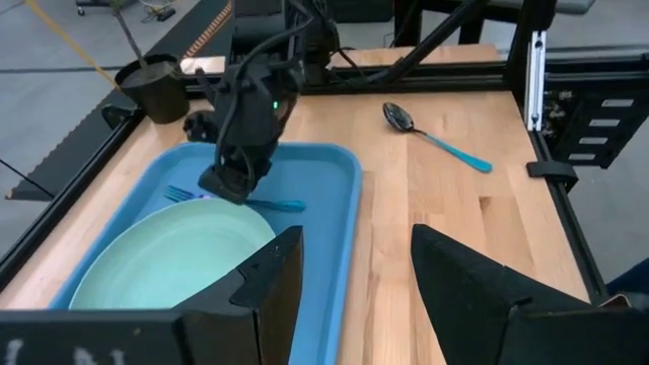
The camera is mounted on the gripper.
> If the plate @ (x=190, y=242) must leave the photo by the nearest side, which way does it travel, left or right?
left
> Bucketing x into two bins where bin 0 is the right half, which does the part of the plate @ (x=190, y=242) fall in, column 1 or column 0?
column 1
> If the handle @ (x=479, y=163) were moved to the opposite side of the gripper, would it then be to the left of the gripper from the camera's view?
yes
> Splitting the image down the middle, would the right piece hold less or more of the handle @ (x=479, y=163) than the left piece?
more
